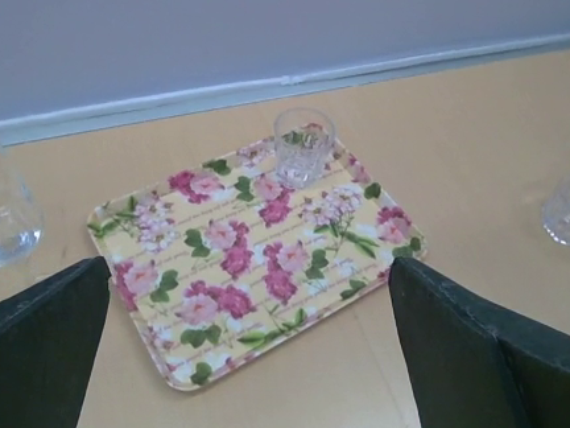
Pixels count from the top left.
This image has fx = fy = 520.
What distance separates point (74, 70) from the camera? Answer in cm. 57.7cm from the camera.
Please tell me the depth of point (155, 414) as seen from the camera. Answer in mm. Its depth is about 425mm.
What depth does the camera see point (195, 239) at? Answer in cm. I'd say 52.1cm.
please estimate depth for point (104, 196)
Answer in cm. The camera is 54.4cm from point (104, 196).
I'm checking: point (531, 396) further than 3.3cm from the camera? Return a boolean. True
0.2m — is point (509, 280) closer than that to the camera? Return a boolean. False
